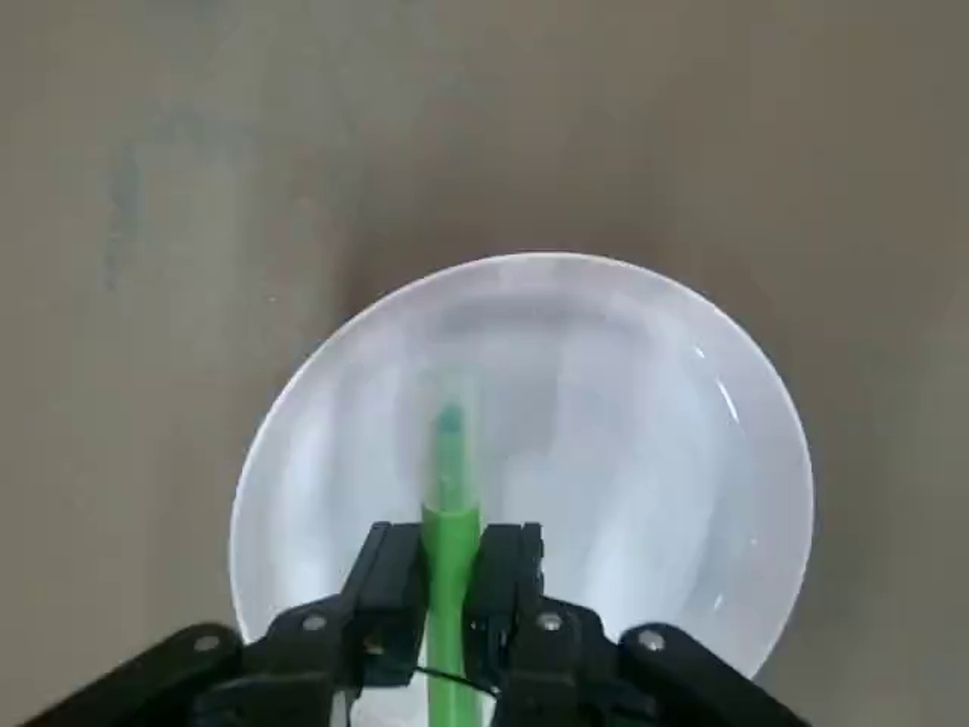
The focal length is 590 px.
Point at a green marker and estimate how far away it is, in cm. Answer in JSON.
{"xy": [451, 523], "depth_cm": 13.6}
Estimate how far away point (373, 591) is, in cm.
11.6
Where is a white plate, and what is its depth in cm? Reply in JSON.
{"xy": [641, 432], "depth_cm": 19.6}
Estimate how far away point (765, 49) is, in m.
0.18
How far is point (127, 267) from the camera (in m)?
0.17
